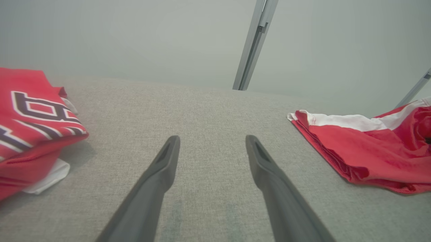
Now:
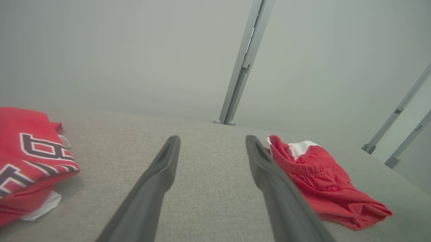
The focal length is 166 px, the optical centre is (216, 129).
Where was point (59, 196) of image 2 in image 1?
[67, 165]
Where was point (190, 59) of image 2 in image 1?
[200, 18]
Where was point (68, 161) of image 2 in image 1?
[73, 123]
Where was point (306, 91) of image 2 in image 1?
[330, 54]
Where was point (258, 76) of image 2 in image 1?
[276, 36]
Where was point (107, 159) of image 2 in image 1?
[120, 124]
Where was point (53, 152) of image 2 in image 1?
[54, 113]
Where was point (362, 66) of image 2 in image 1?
[394, 22]
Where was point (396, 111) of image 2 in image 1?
[425, 76]
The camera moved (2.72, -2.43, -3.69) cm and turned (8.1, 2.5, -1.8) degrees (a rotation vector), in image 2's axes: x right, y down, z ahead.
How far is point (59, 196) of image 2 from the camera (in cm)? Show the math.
Match in image 1: (67, 165)
Lens distortion: too large to triangulate
Depth ≈ 16.8 cm
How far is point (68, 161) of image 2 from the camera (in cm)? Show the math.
Match in image 1: (73, 123)
Lens distortion: too large to triangulate
Depth ≈ 17.1 cm
